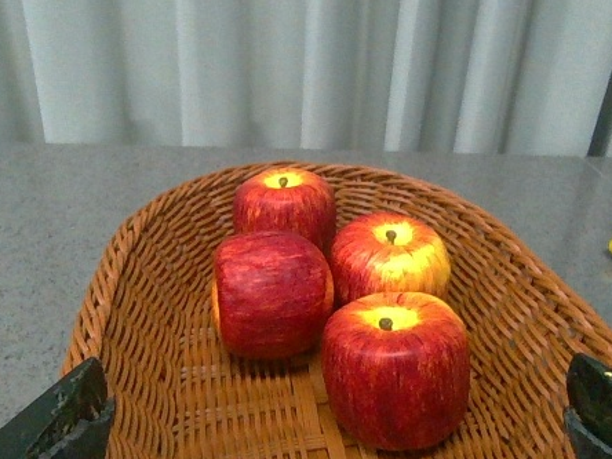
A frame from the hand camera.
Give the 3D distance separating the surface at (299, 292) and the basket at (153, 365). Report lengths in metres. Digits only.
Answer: 0.084
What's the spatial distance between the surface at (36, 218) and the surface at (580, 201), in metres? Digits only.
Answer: 0.512
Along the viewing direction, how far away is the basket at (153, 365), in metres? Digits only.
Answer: 0.275
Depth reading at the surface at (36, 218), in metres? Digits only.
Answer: 0.472
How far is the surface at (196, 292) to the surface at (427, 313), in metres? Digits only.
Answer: 0.167
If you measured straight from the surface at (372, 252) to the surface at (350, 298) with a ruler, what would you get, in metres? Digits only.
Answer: 0.027
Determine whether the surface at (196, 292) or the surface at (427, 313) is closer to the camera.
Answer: surface at (427, 313)
